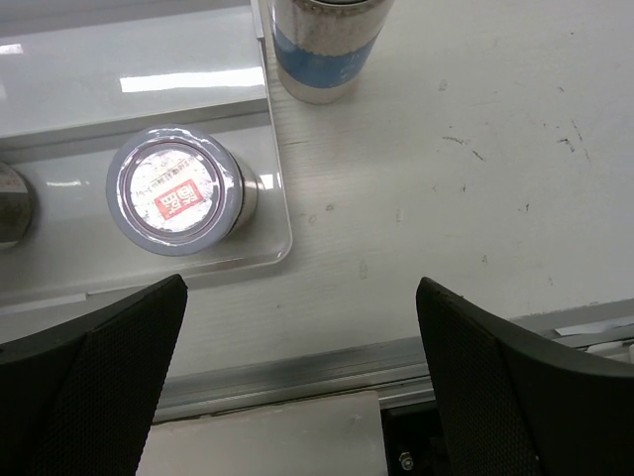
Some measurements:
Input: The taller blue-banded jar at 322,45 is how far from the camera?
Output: Approximately 17.3 cm
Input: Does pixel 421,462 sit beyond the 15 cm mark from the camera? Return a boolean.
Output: True
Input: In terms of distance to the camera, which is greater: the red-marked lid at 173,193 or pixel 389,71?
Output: Pixel 389,71
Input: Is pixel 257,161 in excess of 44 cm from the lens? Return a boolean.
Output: False
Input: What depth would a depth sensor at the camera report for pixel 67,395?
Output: Approximately 7.9 cm
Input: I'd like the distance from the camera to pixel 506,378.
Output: Approximately 8.1 cm
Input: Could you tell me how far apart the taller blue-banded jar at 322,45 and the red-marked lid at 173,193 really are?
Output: Approximately 9.5 cm
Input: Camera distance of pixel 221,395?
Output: Approximately 29.3 cm
